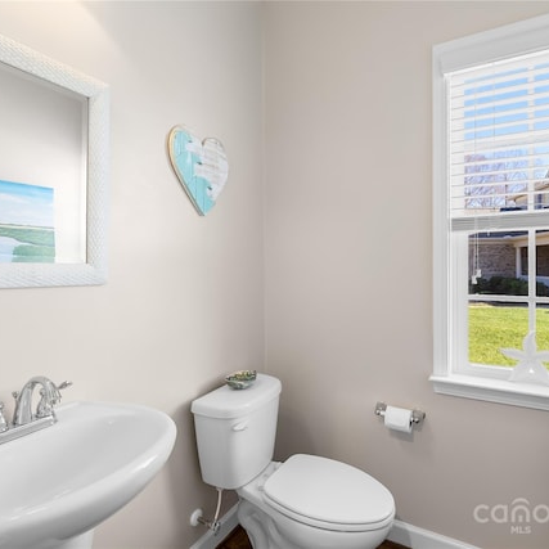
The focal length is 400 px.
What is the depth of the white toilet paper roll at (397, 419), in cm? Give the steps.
Endpoints: (383, 419), (412, 419)
Physical span ≈ 12.2 cm
Span in the image = 412 - 383 = 29 px
Distance from the camera = focal length * physical span / span in the image = 400 * 12.2 / 29 = 168.3 cm
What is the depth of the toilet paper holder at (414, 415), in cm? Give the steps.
Endpoints: (374, 407), (425, 418)
Physical span ≈ 22.1 cm
Span in the image = sqrt((425 - 374)^2 + (418 - 407)^2) = 52 px
Distance from the camera = focal length * physical span / span in the image = 400 * 22.1 / 52 = 170.0 cm
